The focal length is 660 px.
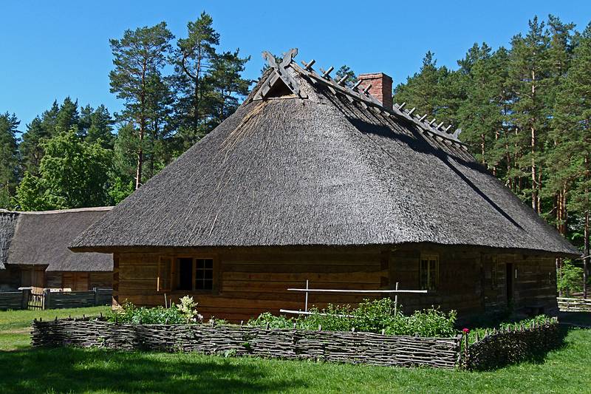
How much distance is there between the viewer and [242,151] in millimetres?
18594

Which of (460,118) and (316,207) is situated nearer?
(316,207)

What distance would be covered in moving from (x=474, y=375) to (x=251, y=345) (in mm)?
4157

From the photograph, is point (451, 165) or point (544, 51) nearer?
point (451, 165)

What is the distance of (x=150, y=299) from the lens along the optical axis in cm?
1831

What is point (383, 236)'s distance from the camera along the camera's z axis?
14.2 m

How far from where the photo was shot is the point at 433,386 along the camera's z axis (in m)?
10.2

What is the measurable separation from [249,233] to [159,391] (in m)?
6.44

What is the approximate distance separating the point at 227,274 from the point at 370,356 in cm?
617

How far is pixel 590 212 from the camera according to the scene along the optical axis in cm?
4259

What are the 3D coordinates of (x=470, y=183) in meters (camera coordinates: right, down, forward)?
(5.73, -0.44, 21.62)

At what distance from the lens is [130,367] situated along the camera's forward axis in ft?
36.8

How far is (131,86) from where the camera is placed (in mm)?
45344

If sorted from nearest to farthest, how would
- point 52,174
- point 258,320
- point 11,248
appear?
1. point 258,320
2. point 11,248
3. point 52,174

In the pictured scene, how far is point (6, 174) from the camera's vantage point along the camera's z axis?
7462 centimetres

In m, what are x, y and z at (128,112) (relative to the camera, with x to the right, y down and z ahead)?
(-11.56, -5.82, 45.59)

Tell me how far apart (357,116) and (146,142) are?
2738 centimetres

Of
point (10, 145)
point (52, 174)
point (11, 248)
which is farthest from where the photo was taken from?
point (10, 145)

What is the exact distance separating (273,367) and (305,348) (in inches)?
44.0

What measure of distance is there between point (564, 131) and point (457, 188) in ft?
75.0

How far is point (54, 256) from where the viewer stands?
34062 millimetres

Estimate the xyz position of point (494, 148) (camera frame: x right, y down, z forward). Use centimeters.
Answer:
(1368, -335, 4534)

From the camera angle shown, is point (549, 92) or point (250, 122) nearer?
point (250, 122)
